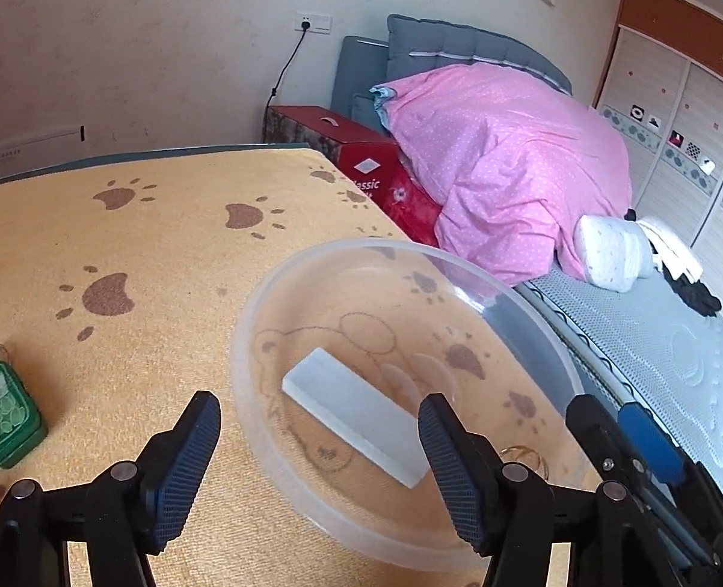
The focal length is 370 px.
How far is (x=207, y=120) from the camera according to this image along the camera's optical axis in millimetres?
1317

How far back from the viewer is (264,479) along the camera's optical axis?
15.9 centimetres

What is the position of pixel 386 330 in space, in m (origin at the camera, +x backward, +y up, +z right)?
(-0.257, -0.026, 0.018)

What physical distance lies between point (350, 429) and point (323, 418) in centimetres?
1.7

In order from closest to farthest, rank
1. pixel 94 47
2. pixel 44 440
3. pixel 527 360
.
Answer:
pixel 44 440 < pixel 527 360 < pixel 94 47

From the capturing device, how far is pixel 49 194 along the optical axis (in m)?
0.266

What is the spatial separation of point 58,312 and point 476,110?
1.294 metres

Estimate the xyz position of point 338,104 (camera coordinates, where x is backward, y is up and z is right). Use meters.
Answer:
(-1.544, 0.869, -0.086)

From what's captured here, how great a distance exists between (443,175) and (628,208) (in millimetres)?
1317

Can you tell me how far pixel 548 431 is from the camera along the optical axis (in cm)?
22.7

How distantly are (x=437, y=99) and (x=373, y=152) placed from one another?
0.380 meters

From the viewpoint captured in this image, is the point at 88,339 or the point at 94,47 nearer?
the point at 88,339

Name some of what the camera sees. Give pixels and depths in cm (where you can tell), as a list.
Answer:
- clear plastic bowl [257, 314]
- white flat block [354, 414]: 18.4 cm

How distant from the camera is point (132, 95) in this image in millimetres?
1073

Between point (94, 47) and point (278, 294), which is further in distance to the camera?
point (94, 47)

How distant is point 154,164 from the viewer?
35.0 cm

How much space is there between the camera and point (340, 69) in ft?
4.831

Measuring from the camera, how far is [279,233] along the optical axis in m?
0.310
